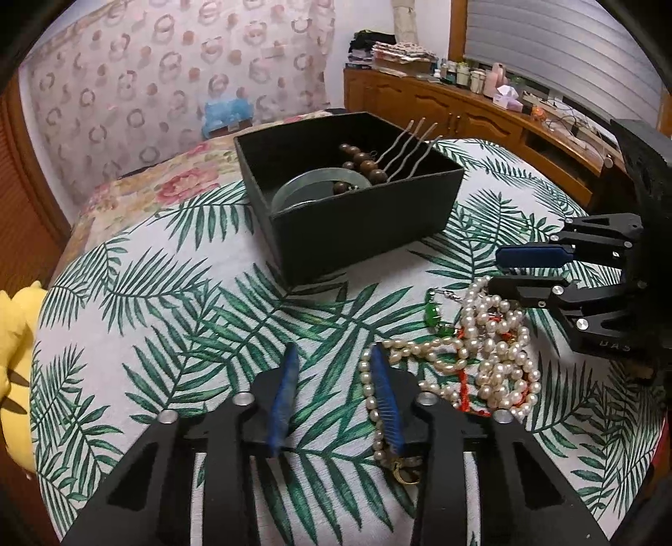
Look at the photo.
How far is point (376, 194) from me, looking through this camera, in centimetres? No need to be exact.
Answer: Around 13 centimetres.
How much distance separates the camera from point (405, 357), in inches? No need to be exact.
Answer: Around 5 inches.
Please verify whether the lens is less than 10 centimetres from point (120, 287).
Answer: No.
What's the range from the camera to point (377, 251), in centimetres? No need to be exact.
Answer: Around 17 centimetres.
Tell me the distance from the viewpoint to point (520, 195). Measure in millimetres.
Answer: Around 231 millimetres.
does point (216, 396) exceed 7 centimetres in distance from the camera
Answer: Yes.
